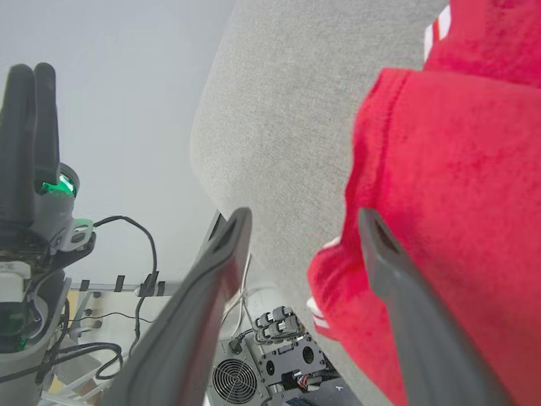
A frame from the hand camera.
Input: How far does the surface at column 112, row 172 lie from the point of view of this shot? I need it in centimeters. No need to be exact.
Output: approximately 78 centimeters
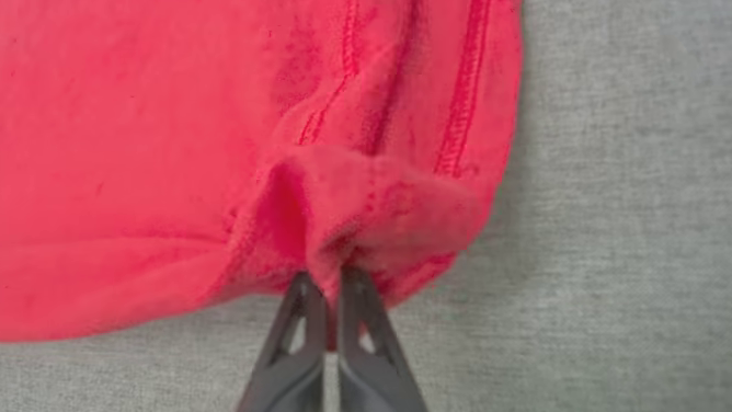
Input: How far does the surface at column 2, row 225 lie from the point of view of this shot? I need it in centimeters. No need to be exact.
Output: approximately 22 centimeters
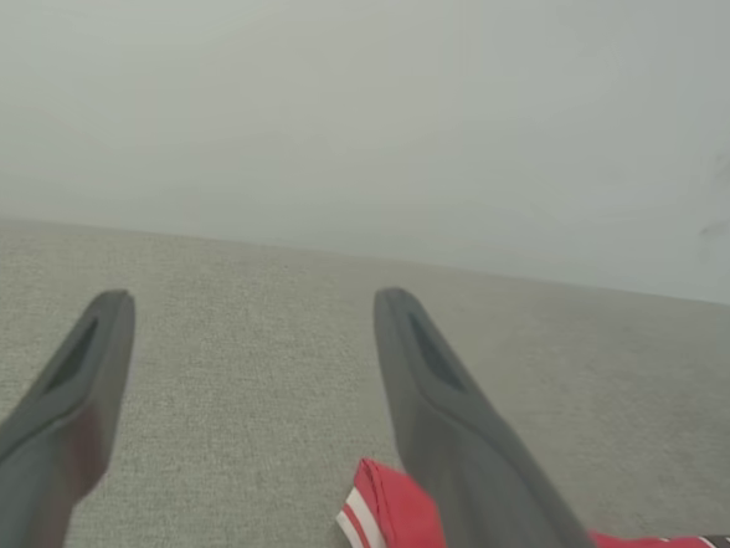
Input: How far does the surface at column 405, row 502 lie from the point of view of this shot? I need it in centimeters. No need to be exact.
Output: approximately 25 centimeters
